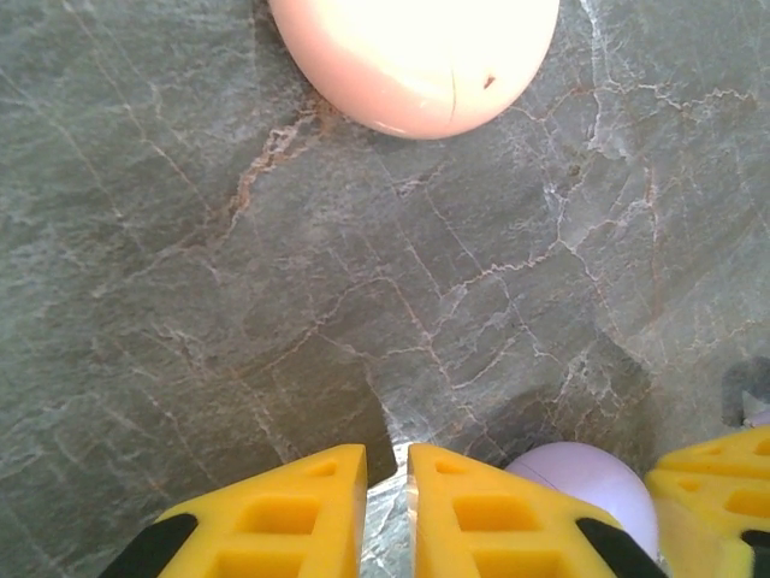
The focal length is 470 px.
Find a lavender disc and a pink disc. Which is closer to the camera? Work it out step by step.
Lavender disc: pixel (592, 479), depth ≈ 10.1 cm
Pink disc: pixel (415, 62), depth ≈ 6.6 cm
Compare the depths: 6.6 < 10.1
Answer: pink disc
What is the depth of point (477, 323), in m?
0.102
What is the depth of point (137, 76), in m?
0.069
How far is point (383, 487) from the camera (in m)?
0.097
